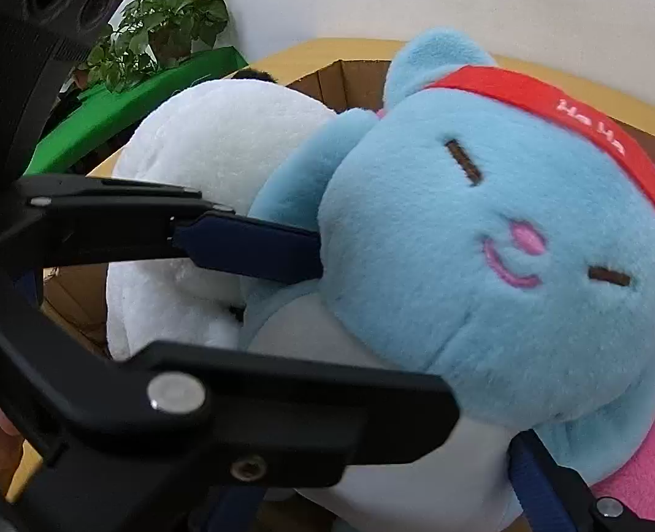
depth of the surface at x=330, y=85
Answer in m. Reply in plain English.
The surface at x=330, y=85 sits about 0.326 meters away.

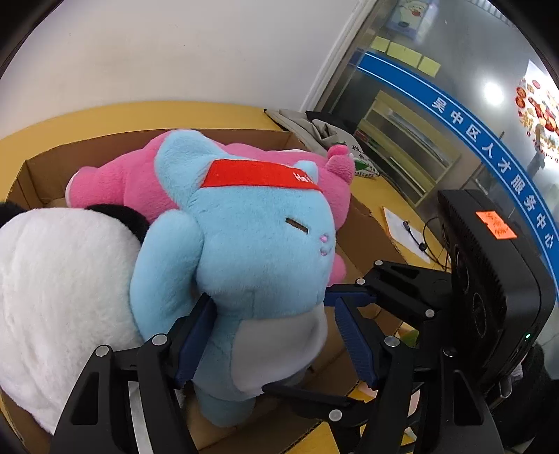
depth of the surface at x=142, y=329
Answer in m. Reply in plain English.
The surface at x=142, y=329 sits about 0.087 meters away.

